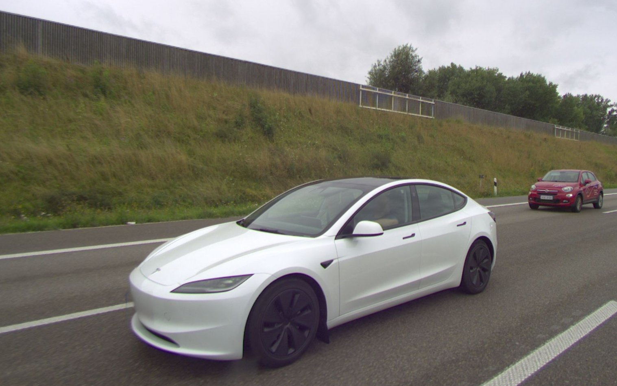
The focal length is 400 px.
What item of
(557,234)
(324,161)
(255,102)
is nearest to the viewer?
(557,234)

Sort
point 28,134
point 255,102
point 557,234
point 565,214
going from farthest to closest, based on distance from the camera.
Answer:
point 255,102 → point 28,134 → point 565,214 → point 557,234

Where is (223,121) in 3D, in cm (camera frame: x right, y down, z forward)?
(-459, -375, 2220)

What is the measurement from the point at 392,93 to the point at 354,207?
32.1 meters

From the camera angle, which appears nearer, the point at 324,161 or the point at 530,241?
the point at 530,241

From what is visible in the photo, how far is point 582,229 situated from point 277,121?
1787cm

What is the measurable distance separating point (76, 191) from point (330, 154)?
13.1m

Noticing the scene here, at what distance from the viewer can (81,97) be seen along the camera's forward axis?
727 inches

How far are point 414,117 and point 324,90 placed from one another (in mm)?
9206

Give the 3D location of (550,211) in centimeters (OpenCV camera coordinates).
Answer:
(878, 67, 1414)

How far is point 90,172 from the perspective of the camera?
14906mm

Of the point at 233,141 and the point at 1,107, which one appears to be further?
the point at 233,141

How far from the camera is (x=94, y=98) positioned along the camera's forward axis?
18792mm

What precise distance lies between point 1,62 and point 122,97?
15.5 ft

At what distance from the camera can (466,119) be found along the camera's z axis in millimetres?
43649

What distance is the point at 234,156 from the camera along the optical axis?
19.6m

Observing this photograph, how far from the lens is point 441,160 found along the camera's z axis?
30.0 metres

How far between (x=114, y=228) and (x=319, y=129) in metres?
17.8

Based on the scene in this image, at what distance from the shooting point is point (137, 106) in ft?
64.5

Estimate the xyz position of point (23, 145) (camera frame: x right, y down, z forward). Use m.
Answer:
(-9.90, -1.61, 14.66)

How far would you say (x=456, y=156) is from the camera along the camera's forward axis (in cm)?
3170

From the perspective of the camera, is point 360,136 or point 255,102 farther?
point 360,136

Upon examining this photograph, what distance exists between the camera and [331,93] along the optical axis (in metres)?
31.7
